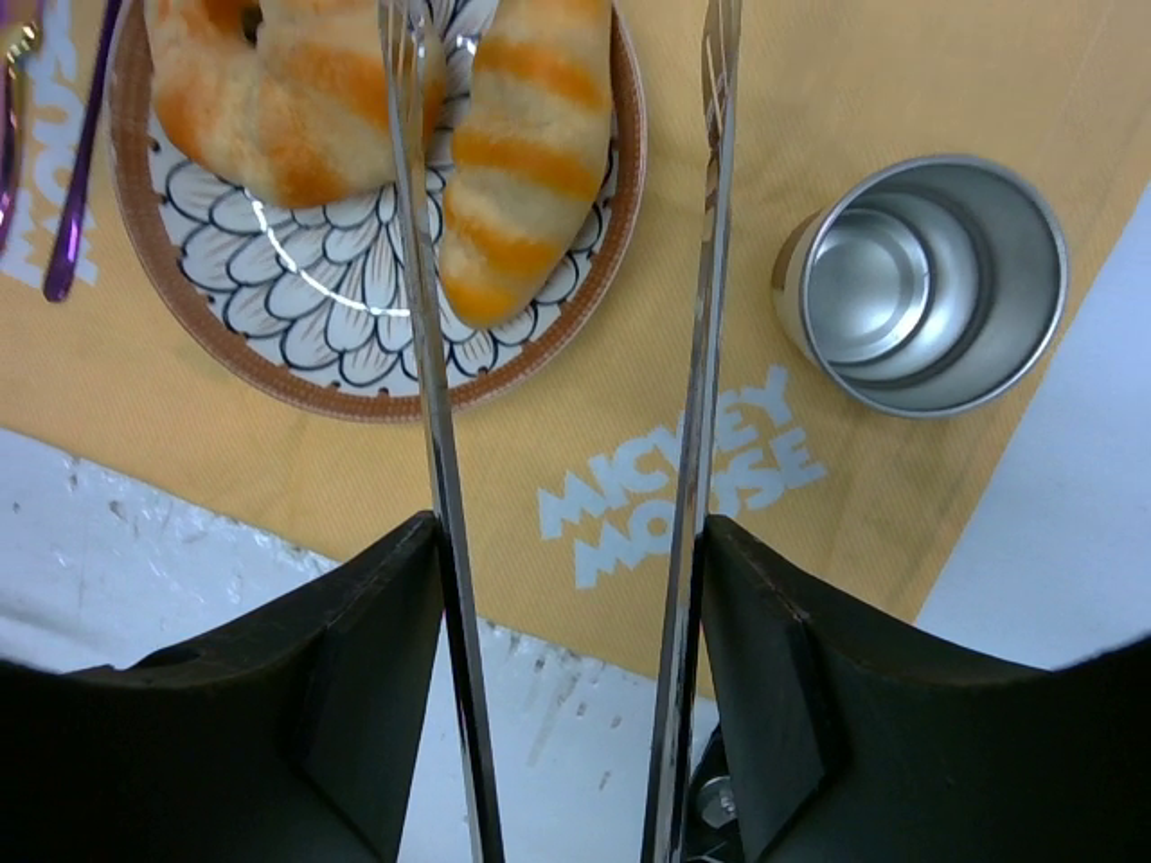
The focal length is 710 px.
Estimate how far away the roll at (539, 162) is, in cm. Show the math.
True span ≈ 5.4 cm
Opposite edges: (451, 156), (607, 168)
Span in pixels = √((607 − 451)² + (168 − 156)²) = 156 px
Depth = focal length × true span ÷ span in pixels = 710 × 5.4 ÷ 156 = 24.6 cm
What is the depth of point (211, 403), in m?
0.32
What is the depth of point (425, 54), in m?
0.25
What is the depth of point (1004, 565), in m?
0.31
